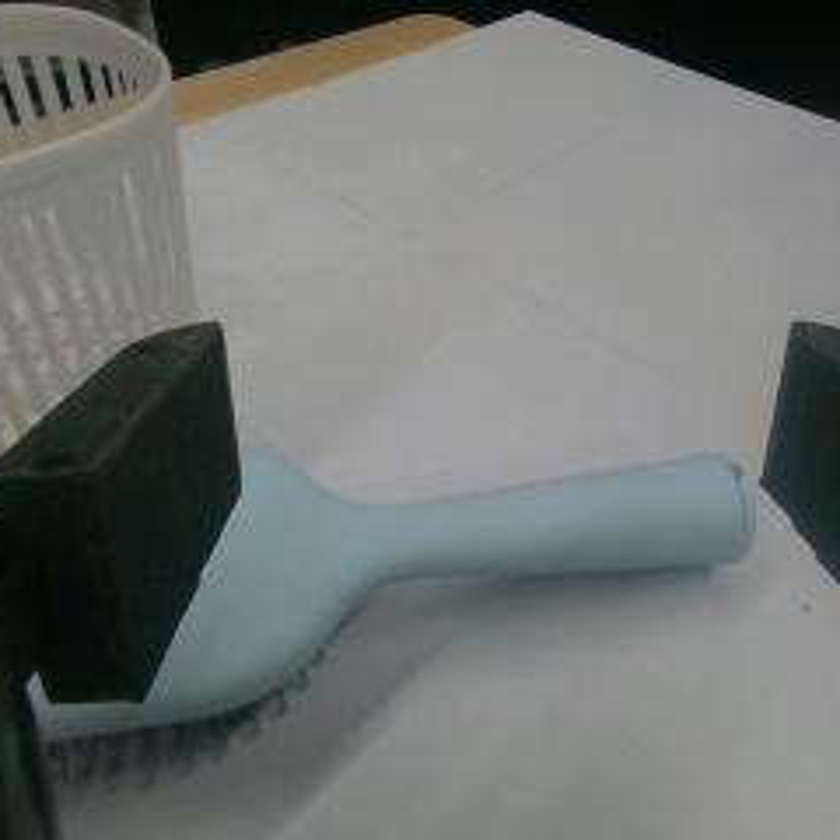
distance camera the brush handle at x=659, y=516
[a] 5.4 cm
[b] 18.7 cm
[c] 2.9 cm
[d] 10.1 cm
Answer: [b]
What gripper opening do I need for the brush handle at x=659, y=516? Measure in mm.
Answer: 21 mm
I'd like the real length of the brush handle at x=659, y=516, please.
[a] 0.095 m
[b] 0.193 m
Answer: [a]
